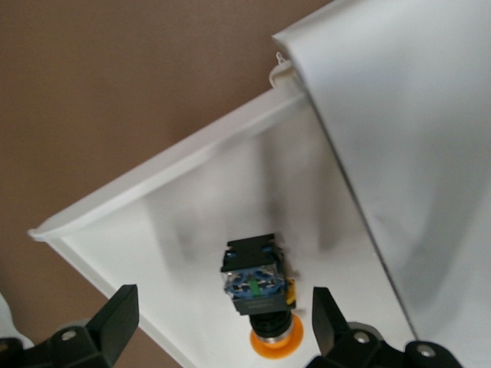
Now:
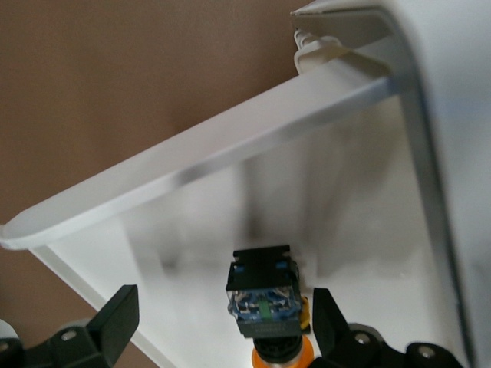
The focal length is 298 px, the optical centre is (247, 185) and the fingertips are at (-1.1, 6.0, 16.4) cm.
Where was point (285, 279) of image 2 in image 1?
[269, 259]
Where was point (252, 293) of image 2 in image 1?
[242, 273]
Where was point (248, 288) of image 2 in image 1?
[238, 269]
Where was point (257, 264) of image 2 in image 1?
[247, 249]
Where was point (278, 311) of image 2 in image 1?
[265, 288]
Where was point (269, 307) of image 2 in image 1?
[258, 285]
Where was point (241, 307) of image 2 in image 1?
[235, 287]
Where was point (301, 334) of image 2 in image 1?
[289, 310]
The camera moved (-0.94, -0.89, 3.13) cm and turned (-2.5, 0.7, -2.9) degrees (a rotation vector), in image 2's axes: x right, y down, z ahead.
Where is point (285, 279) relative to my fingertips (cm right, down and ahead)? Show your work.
Same point in image 1: (269, 259)
Lens distortion: small
With the camera's turn undone = (269, 259) rotated by (2.5, -0.7, 2.9) degrees = (262, 246)
Disparity in y = 246 - 279 = -33 px
Pixels from centre = 246 - 185 = 61 px
Depth = (focal length × move down - pixels from centre × move ahead) / disparity = (298 × (-0.89) - 61 × 3.13) / (-33) = (-265.22 - 190.93) / (-33) = -456.15 / (-33) = 13.8 cm
Right of the camera = (x - centre x) × depth / focal length = (285 - 247) × 13.8 / 298 = 1.8 cm
Down from the camera = (y - centre y) × depth / focal length = (279 - 185) × 13.8 / 298 = 4.4 cm
Offset = (right, down, depth) - fingertips = (1.8, 4.4, 13.8) - (-1.1, 6.0, 16.4) = (2.9, -1.6, -2.6) cm
Between the fingers? no
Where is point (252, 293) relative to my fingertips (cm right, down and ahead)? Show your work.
Same point in image 1: (242, 273)
Lens distortion: small
With the camera's turn undone = (242, 273) rotated by (2.5, -0.7, 2.9) degrees = (234, 259)
Disparity in y = 259 - 293 = -34 px
Pixels from centre = 259 - 185 = 74 px
Depth = (focal length × move down - pixels from centre × move ahead) / disparity = (298 × (-0.89) - 74 × 3.13) / (-34) = (-265.22 - 231.62) / (-34) = -496.84 / (-34) = 14.6 cm
Right of the camera = (x - centre x) × depth / focal length = (252 - 247) × 14.6 / 298 = 0.2 cm
Down from the camera = (y - centre y) × depth / focal length = (293 - 185) × 14.6 / 298 = 5.3 cm
Offset = (right, down, depth) - fingertips = (0.2, 5.3, 14.6) - (-1.1, 6.0, 16.4) = (1.3, -0.7, -1.8) cm
Between the fingers? yes
